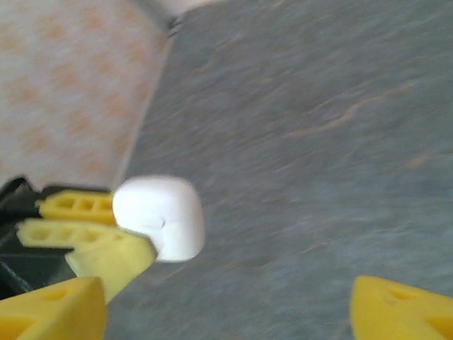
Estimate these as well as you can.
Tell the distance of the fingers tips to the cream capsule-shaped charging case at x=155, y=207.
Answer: About 8.4 centimeters straight-line.
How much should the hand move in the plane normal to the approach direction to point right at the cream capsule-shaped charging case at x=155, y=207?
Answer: Shift 3.4 centimeters to the left and 2.2 centimeters down.
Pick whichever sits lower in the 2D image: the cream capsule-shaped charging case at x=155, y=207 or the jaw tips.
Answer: The jaw tips are lower in the 2D image.
